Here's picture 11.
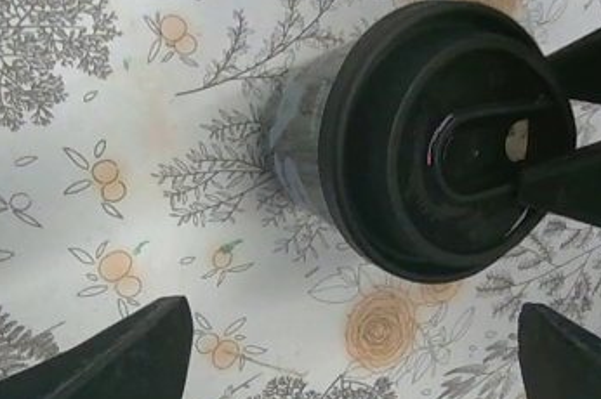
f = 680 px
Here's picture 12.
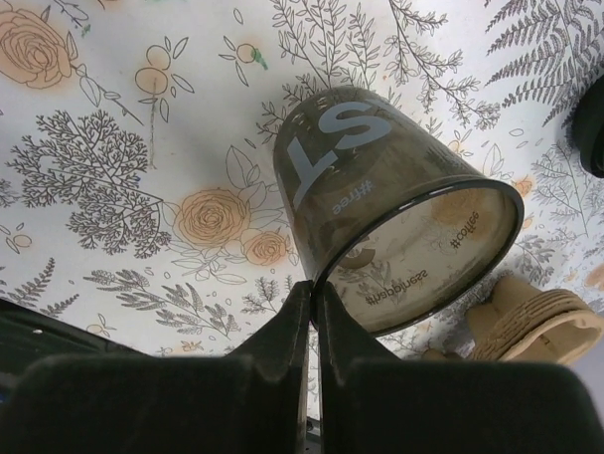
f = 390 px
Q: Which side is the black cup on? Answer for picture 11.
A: right
